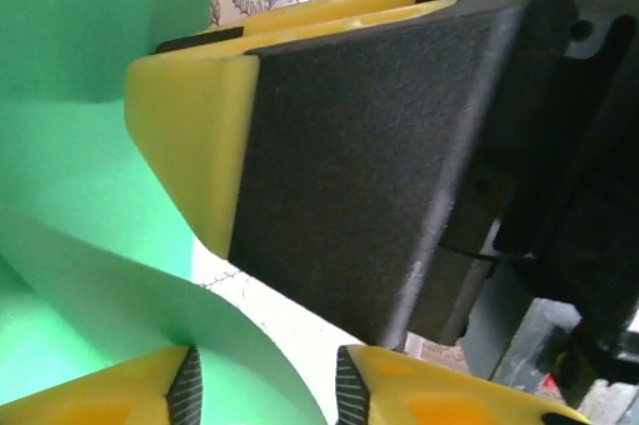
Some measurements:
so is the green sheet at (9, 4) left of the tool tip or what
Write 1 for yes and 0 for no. 1
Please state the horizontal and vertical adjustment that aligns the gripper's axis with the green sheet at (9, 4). 1.7 in left, 2.5 in up
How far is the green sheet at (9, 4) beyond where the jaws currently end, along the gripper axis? Roughly 0.7 in
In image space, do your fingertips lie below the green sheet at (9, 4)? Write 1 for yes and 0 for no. 1
